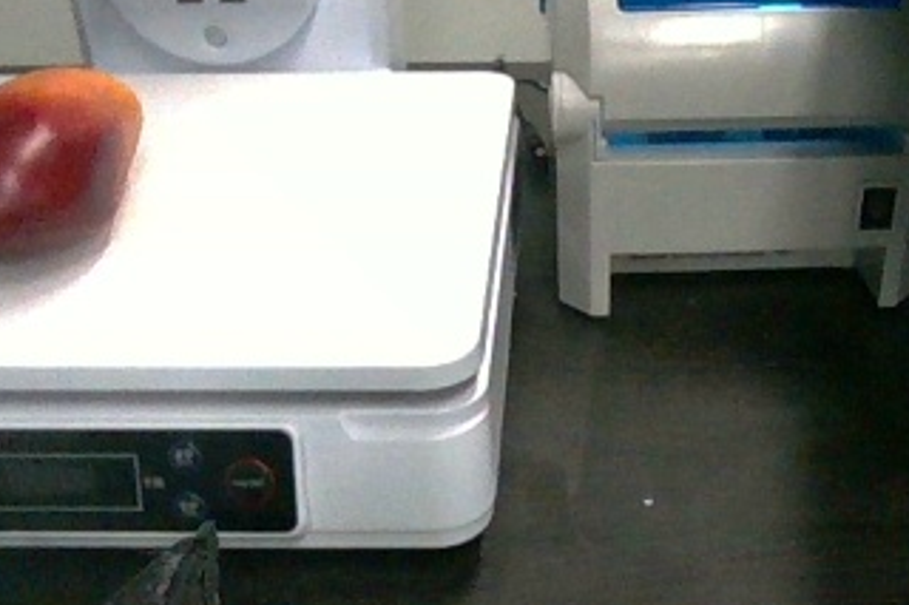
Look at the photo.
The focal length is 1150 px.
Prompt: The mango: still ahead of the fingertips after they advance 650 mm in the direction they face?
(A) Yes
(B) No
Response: (B) No

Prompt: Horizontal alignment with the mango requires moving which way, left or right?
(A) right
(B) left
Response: (B) left

